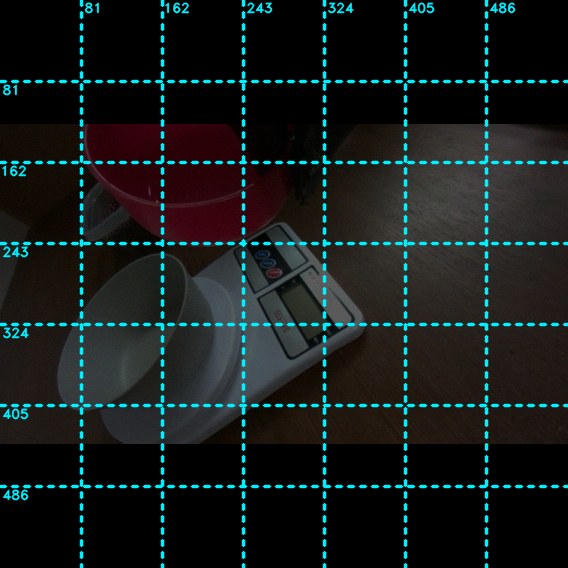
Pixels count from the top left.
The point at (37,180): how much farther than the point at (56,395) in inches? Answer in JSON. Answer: {"estimate_in": 17.3}
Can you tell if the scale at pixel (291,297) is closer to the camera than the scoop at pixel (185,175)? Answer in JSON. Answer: {"estimate": false}
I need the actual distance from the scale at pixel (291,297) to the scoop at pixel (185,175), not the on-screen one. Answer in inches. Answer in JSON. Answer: {"estimate_in": 5.9}
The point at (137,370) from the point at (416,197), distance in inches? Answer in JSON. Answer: {"estimate_in": 11.1}
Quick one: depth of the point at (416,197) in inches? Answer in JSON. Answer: {"estimate_in": 10.1}
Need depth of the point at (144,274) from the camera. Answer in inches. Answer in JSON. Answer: {"estimate_in": 9.8}
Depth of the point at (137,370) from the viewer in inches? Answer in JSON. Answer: {"estimate_in": 9.3}
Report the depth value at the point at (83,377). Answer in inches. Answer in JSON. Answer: {"estimate_in": 8.3}
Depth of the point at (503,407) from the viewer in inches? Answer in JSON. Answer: {"estimate_in": 6.1}
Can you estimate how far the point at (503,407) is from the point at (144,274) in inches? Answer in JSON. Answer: {"estimate_in": 10.5}
